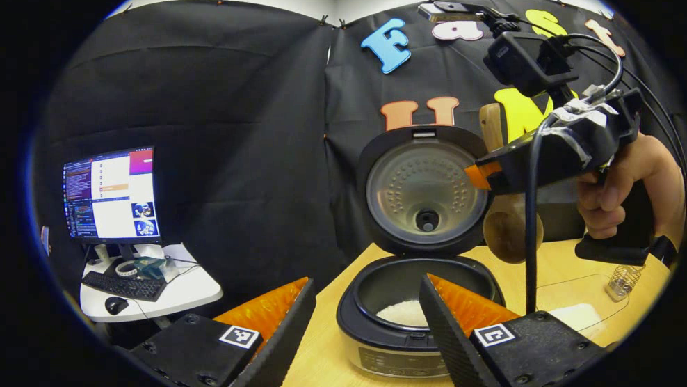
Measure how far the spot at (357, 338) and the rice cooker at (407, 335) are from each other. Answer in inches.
2.0

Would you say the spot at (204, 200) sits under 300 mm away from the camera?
No.

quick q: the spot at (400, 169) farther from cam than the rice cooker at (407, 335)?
Yes.

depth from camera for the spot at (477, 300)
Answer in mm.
91

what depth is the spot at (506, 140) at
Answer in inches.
21.4

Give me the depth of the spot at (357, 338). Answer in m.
0.178

